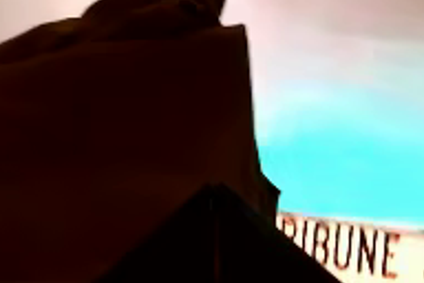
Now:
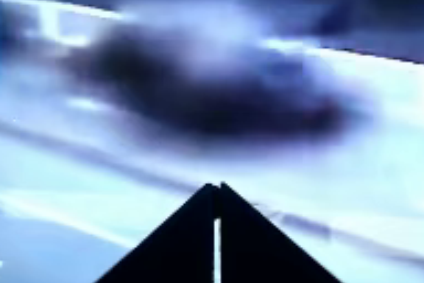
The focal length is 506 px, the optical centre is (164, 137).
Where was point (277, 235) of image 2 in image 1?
on the gripper
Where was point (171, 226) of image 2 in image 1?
on the gripper
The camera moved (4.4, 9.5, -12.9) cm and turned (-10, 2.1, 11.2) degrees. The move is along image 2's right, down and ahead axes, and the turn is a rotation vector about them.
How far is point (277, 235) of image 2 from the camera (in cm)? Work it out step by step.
Same point in image 1: it moves with the camera, so can't triangulate
Depth ≈ 12.2 cm
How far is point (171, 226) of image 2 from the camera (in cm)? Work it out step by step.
Same point in image 1: it moves with the camera, so can't triangulate
Depth ≈ 12.9 cm
